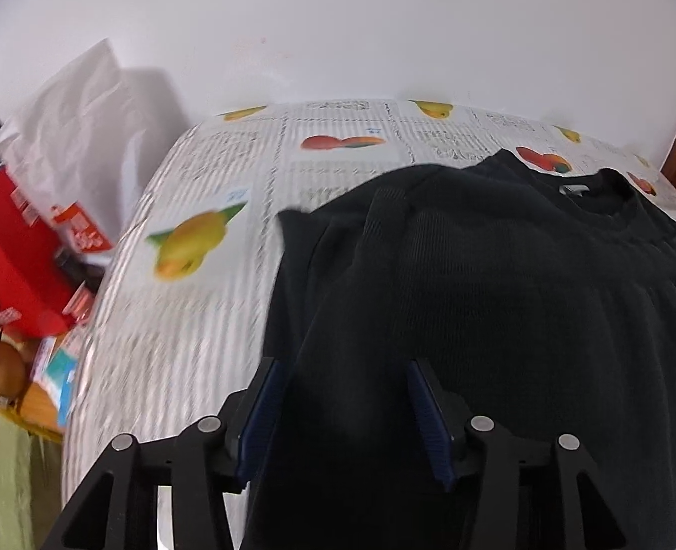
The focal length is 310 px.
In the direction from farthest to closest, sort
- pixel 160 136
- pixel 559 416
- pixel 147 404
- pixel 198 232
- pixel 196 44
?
pixel 160 136 > pixel 196 44 > pixel 198 232 > pixel 147 404 > pixel 559 416

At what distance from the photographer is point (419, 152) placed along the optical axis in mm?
268

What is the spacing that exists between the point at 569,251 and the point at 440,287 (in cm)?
10.7

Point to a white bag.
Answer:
(84, 124)

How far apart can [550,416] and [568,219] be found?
0.507ft

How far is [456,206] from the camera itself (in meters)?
0.187

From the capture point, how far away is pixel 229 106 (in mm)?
348

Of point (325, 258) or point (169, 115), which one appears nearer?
point (325, 258)

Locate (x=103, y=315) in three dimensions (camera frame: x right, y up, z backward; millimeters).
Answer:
(-166, -27, -168)

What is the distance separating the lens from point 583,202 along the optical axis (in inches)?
8.39

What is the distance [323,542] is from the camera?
0.266 feet

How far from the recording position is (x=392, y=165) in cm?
25.3

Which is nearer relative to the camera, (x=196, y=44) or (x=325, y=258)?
(x=325, y=258)

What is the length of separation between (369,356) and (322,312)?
3.0 cm

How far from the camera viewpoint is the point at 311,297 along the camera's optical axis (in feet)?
0.499

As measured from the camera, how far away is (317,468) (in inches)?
3.97

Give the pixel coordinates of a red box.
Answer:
[4,259]

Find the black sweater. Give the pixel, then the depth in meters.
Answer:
(525, 289), 0.144 meters

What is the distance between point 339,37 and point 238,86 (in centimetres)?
14.2

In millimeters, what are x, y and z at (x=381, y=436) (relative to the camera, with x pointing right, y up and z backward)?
(16, -62, -104)
